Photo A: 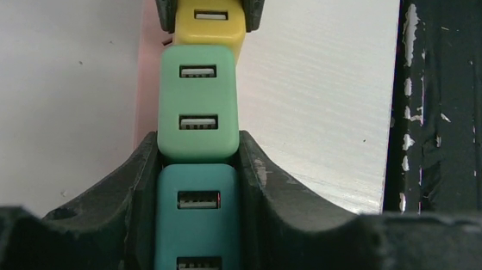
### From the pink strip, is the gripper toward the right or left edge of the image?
right

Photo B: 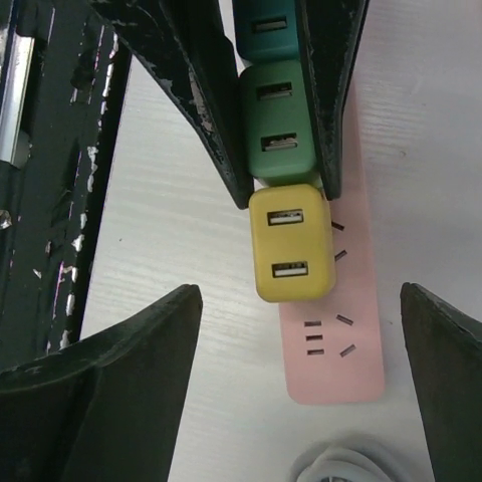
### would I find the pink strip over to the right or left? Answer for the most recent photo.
right

